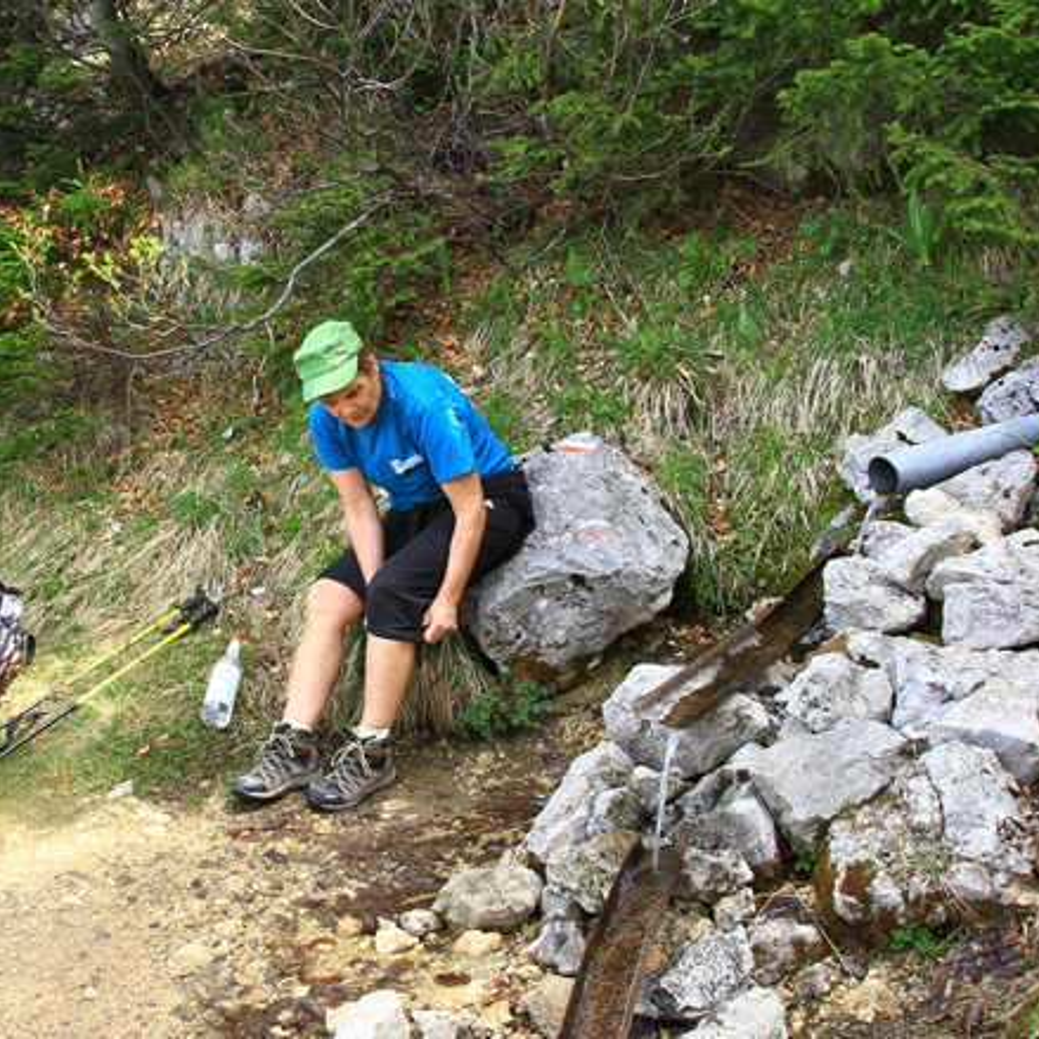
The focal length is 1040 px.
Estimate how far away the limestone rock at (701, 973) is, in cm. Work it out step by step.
Edges: (638, 1016), (746, 930)
True size ~ 37.2 cm
Apparent size = sqrt((746 - 638)**2 + (1016 - 930)**2) = 138 px
Depth = focal length * true size / apparent size = 1040 * 37.2 / 138 = 280.3 cm
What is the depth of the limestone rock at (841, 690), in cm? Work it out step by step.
Edges: (776, 701), (891, 683)
True size ~ 39.0 cm
Apparent size = sqrt((891 - 776)**2 + (701 - 683)**2) = 116 px
Depth = focal length * true size / apparent size = 1040 * 39.0 / 116 = 349.7 cm
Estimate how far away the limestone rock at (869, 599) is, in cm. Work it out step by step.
Edges: (823, 599), (926, 599)
True size ~ 39.3 cm
Apparent size = 926 - 823 = 103 px
Depth = focal length * true size / apparent size = 1040 * 39.3 / 103 = 396.8 cm
